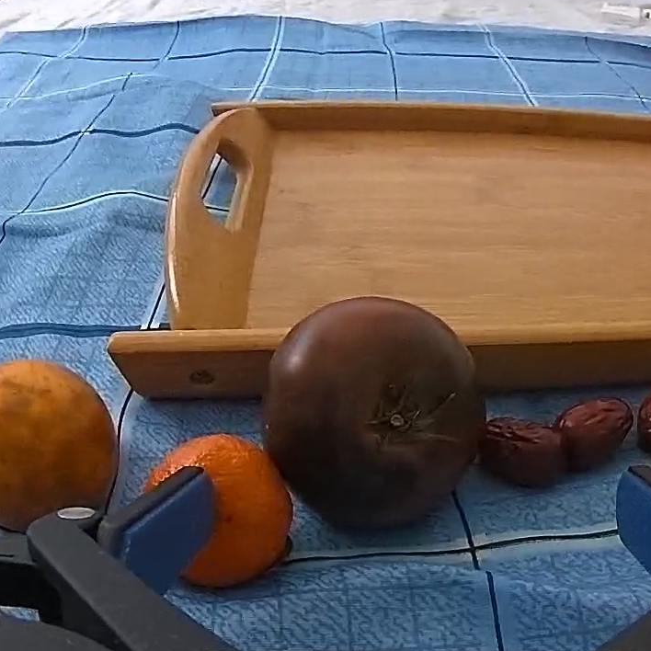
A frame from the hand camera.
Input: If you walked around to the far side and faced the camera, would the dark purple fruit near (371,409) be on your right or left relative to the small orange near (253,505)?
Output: left
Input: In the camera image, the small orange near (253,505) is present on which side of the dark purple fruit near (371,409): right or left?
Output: left
